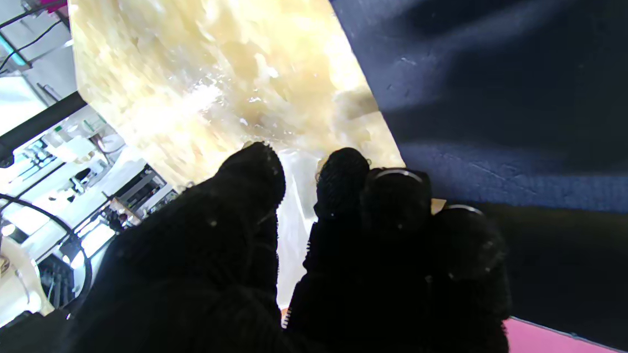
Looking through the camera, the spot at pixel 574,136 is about one hundred twenty-three millimetres away.
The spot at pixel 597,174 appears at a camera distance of one hundred twenty-eight millimetres.
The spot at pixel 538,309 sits one hundred thirty-six millimetres from the camera.
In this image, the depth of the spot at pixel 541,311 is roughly one hundred thirty-five millimetres.
